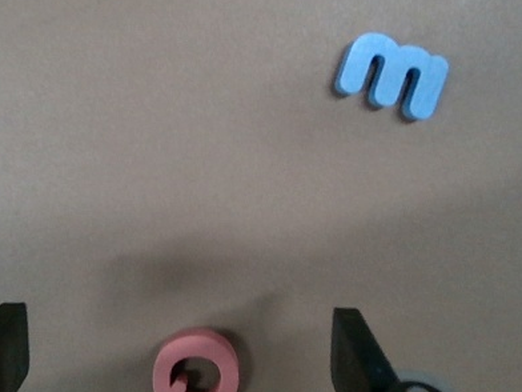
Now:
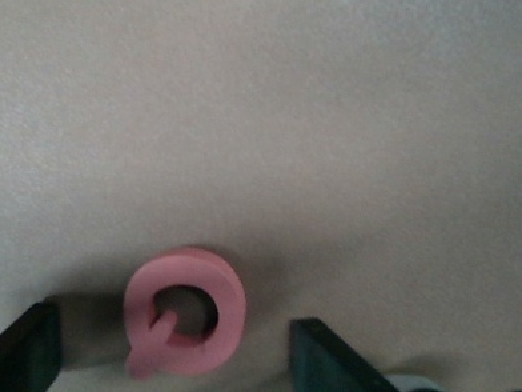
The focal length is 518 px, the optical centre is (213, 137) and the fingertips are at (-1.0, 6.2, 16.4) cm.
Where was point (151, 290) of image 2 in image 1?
[174, 360]
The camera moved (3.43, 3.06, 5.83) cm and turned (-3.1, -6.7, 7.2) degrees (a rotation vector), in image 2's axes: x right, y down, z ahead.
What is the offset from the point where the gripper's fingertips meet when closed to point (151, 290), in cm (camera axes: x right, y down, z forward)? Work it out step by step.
Same point in image 1: (174, 360)
Lens distortion: small
With the camera's turn undone = (174, 360) rotated by (3.1, 6.7, -7.2) degrees = (261, 327)
Shift in x = 261 − 151 = 110 px
Pixels from centre = 261 − 213 = 48 px
Depth = (focal length × move right − pixels from centre × move ahead) ÷ shift = (518 × 3.43 − 48 × 5.83) ÷ 110 = (1776.74 − 279.84) ÷ 110 = 1496.9 ÷ 110 = 13.6 cm
Right of the camera = (x − centre x) × depth ÷ focal length = (151 − 213) × 13.6 ÷ 518 = -1.6 cm
Down from the camera = (y − centre y) × depth ÷ focal length = (290 − 137) × 13.6 ÷ 518 = 4.0 cm
Offset = (right, down, depth) − fingertips = (-1.6, 4.0, 13.6) − (-1.0, 6.2, 16.4) = (-0.6, -2.2, -2.8) cm
Is that point where the fingertips would close? no
